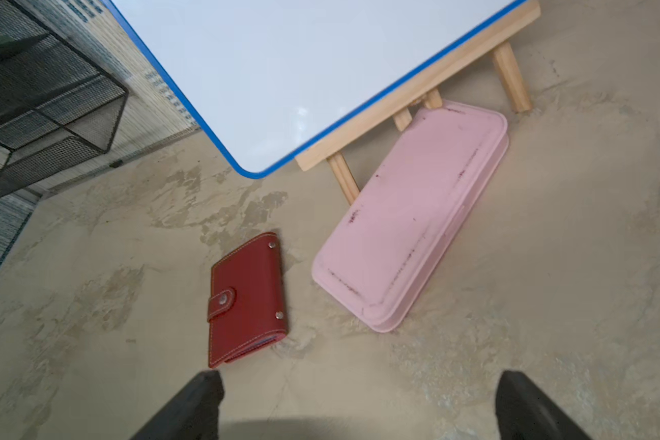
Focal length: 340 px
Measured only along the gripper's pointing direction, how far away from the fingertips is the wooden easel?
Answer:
Roughly 223 mm
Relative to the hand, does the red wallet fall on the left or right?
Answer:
Left
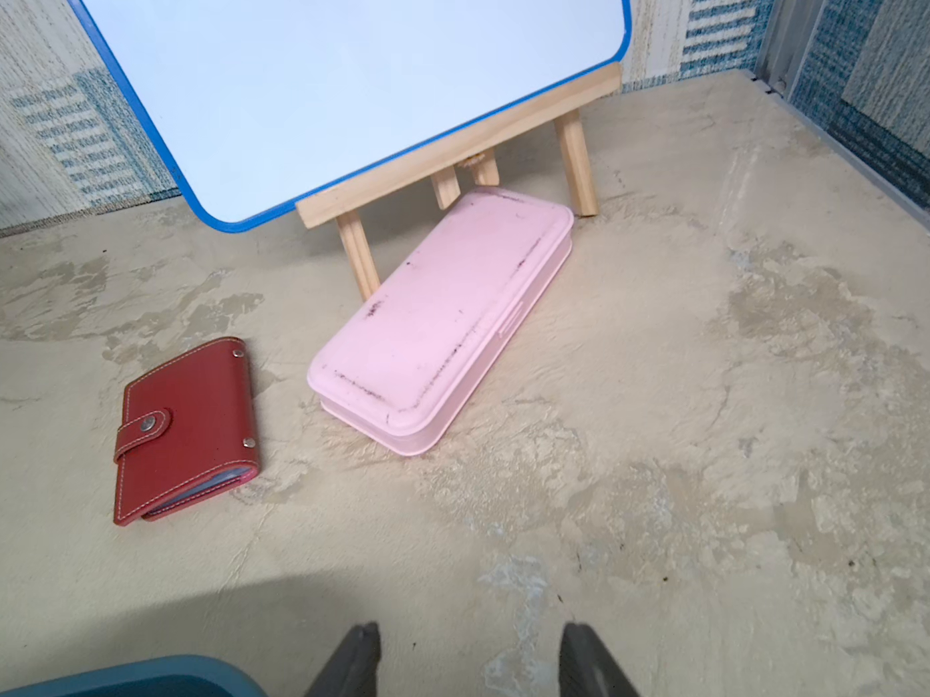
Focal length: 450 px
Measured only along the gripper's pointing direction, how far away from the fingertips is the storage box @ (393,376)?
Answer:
Roughly 171 mm
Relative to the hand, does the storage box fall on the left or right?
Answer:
Left
